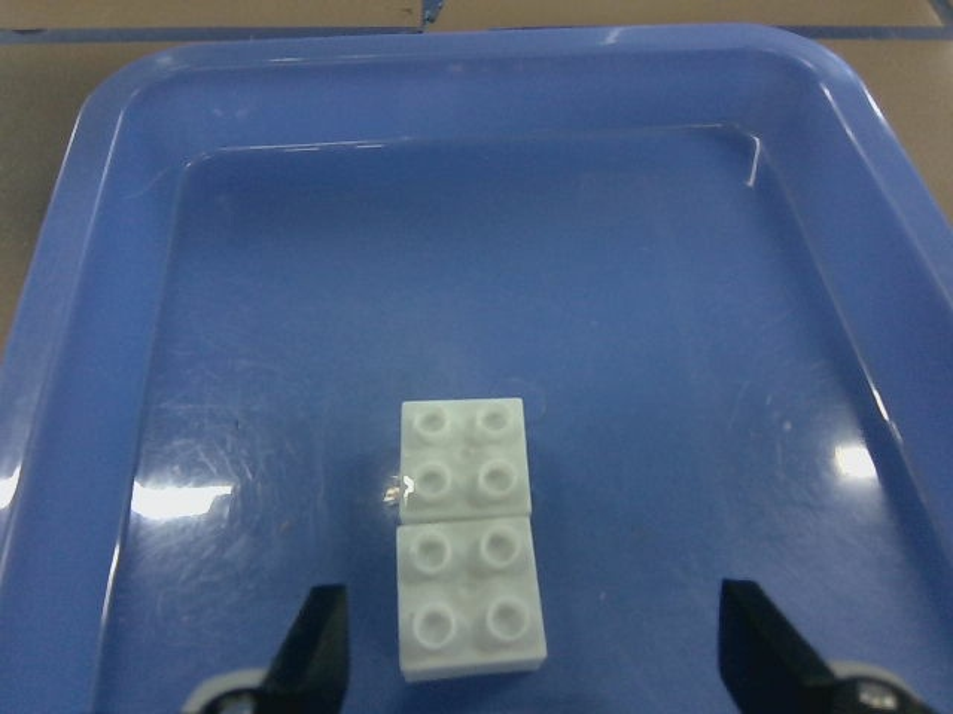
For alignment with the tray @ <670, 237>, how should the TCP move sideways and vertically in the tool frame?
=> 54 millimeters to the right and 90 millimeters up in the gripper's frame.
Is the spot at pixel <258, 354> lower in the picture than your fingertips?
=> No.
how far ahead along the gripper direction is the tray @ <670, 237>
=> About 92 millimeters along the axis.
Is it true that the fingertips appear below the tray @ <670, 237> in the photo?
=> Yes.
